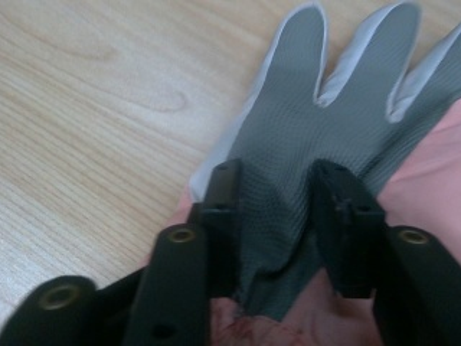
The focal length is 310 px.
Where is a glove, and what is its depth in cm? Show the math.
Location: (355, 123)
Edge pixels: (264, 65), (389, 176)
Span in pixels = sqrt((389 - 264)**2 + (176 - 65)**2) = 167 px
Actual span ~ 6.1 cm
Depth = focal length * actual span / span in pixels = 310 * 6.1 / 167 = 11.3 cm
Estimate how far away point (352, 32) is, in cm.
15.6
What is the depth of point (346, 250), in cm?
7.5
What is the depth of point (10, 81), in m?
0.134
